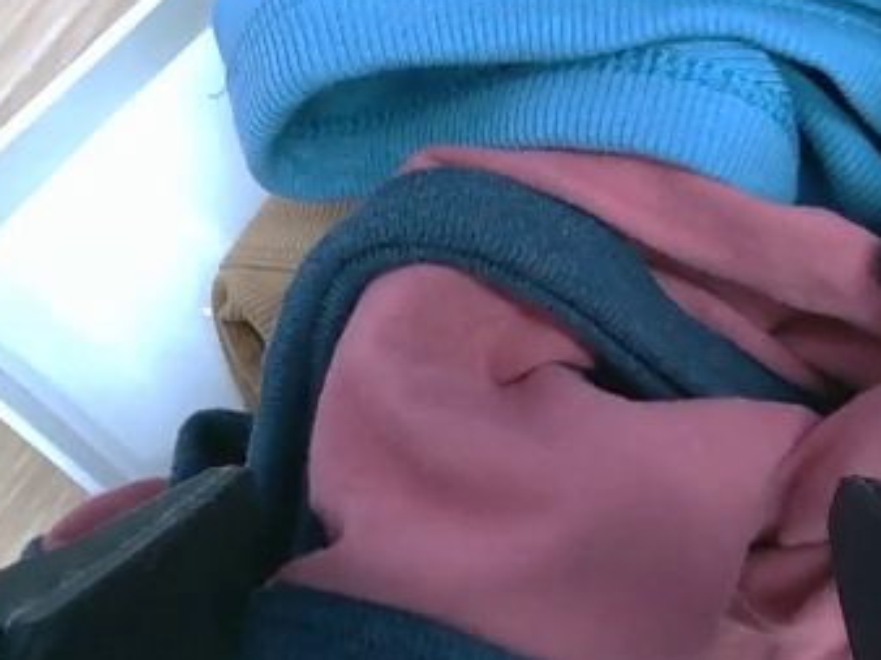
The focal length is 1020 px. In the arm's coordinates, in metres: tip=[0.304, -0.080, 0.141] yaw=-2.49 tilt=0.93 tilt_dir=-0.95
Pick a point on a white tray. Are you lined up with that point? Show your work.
White tray: at (50, 272)
Where the gripper would land if lowered straight down: (537, 505)
Gap right in the picture ≈ -0.110 m
Gap up in the picture ≈ 0.047 m
Picture right, in the arm's axes = (cos(yaw), sin(yaw)) = (cos(-2.49), sin(-2.49)) = (-0.795, -0.606)
Picture up, in the arm's axes = (-sin(yaw), cos(yaw)) = (0.606, -0.795)
Move = gap right × picture right + gap up × picture up = -0.110 × (-0.795, -0.606) + 0.047 × (0.606, -0.795) = (0.116, 0.029) m
Target = tip + move = (0.304, -0.080) + (0.116, 0.029) = (0.420, -0.051) m
Length of the move = √(0.116² + 0.029²) = 0.120 m
Lined up (within 0.02 m)? 0.120 ≥ 0.02, so no
